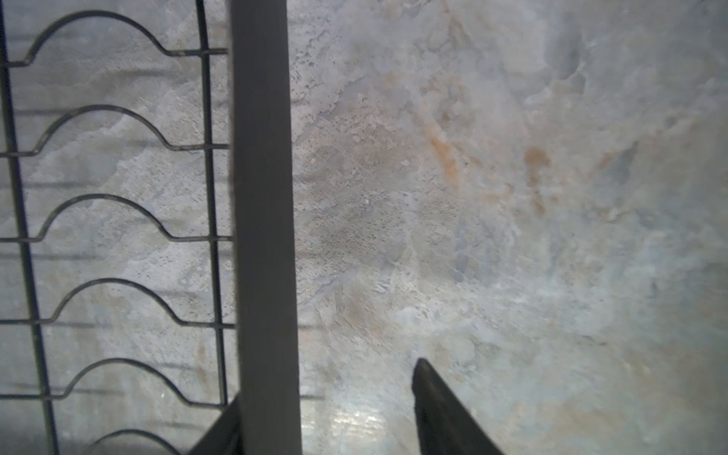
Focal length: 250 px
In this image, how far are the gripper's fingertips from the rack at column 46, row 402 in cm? 18.0
